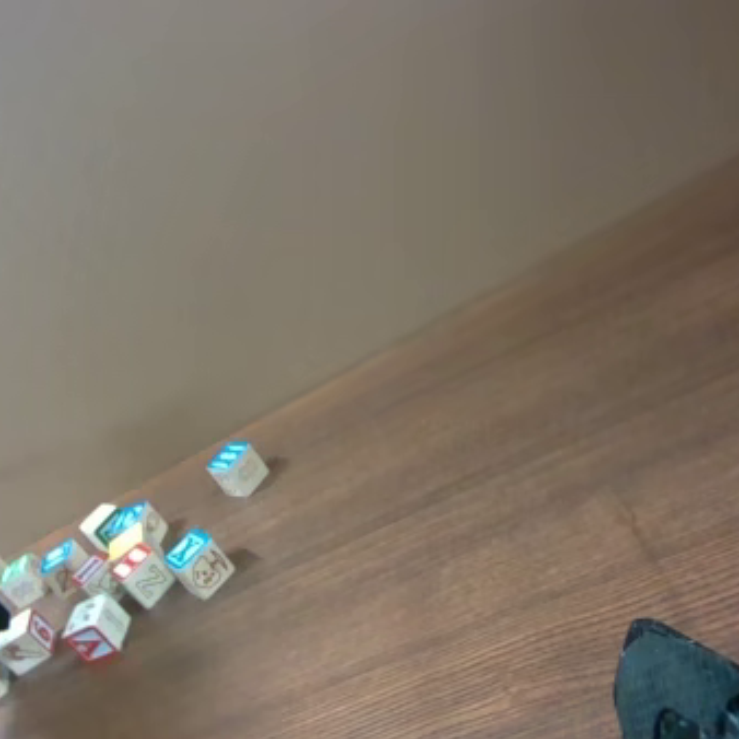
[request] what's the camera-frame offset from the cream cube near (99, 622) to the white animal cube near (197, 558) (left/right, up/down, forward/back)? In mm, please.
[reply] right: 66, up: 44 and back: 8
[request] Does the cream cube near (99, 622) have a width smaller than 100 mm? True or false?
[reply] True.
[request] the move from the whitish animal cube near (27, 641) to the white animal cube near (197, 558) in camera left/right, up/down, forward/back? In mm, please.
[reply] right: 130, up: 73 and back: 53
